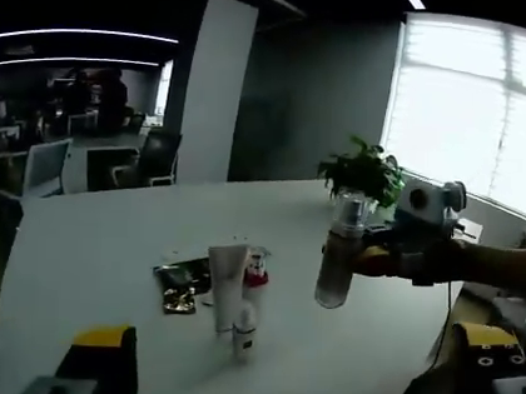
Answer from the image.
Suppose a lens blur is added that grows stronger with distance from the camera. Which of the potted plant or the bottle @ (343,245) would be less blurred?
the bottle
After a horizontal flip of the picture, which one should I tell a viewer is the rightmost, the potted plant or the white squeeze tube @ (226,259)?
the white squeeze tube
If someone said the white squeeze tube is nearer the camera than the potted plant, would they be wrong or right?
right
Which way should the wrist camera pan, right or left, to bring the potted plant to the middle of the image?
right
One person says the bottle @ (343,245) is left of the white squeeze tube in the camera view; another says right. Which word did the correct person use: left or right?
right
